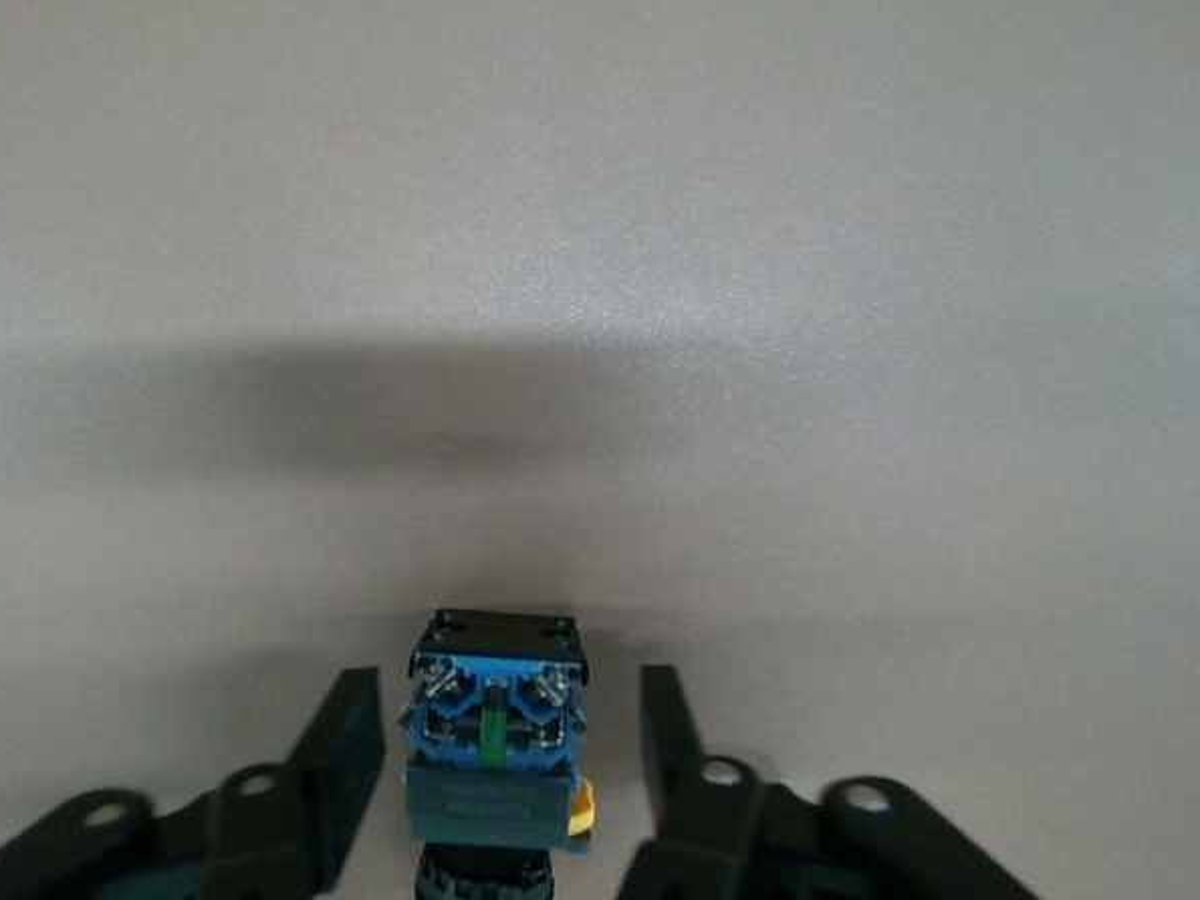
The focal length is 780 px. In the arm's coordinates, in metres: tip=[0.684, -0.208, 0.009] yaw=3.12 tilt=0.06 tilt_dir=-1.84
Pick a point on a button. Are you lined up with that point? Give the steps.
Button: at (497, 747)
Going straight down, the gripper lands at: (508, 703)
Offset right in the image ≈ -0.001 m
Offset up in the image ≈ -0.003 m
Image right, in the arm's axes = (cos(yaw), sin(yaw)) = (cos(3.12), sin(3.12)) = (-1.000, 0.022)
Image up, in the arm's axes = (-sin(yaw), cos(yaw)) = (-0.022, -1.000)
Move = offset right × image right + offset up × image up = -0.001 × (-1.000, 0.022) + (-0.003) × (-0.022, -1.000) = (0.001, 0.003) m
Target = tip + move = (0.684, -0.208) + (0.001, 0.003) = (0.685, -0.205) m
Length of the move = √(0.001² + 0.003²) = 0.003 m
Lined up (within 0.02 m)? 0.003 < 0.02, so yes
